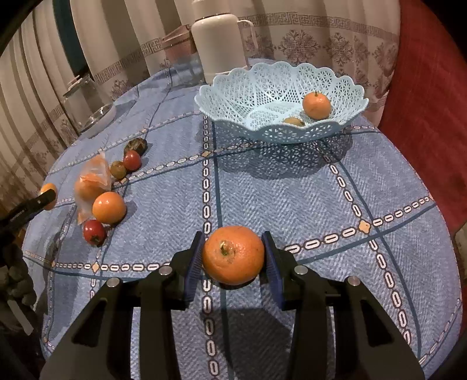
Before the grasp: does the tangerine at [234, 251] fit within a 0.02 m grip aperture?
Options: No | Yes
No
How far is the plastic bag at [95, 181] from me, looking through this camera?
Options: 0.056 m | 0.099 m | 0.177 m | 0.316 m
0.177 m
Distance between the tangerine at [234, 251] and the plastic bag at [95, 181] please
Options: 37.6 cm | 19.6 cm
19.6 cm
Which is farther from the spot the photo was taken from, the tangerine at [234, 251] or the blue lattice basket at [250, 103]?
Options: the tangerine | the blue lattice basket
the blue lattice basket
